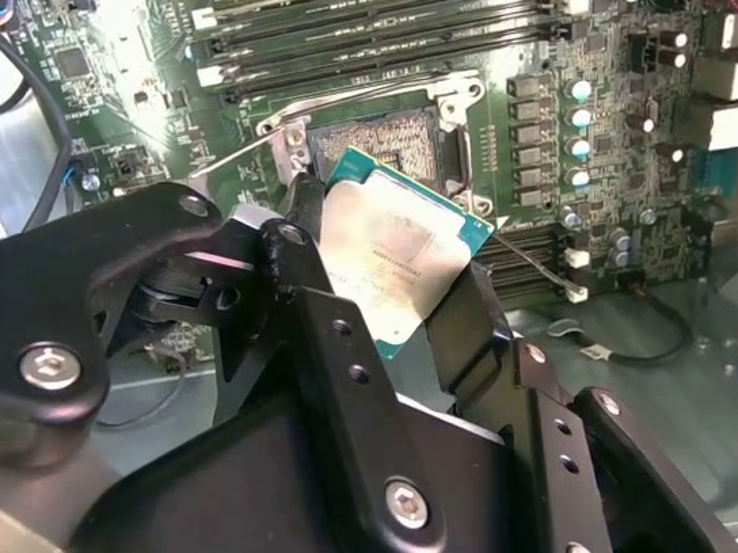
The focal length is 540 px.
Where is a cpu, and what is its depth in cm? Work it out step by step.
Position in the image: (385, 254)
Endpoints: (323, 200), (444, 295)
Size in pixels = √((444 - 323)² + (295 - 200)²) = 154 px
Physical size ≈ 4.3 cm
Depth = focal length × physical size / size in pixels = 540 × 4.3 / 154 = 15.1 cm
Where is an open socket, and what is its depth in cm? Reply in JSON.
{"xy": [379, 141], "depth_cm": 24.6}
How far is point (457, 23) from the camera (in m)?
0.225
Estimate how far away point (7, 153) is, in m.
0.261
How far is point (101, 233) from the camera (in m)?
0.085
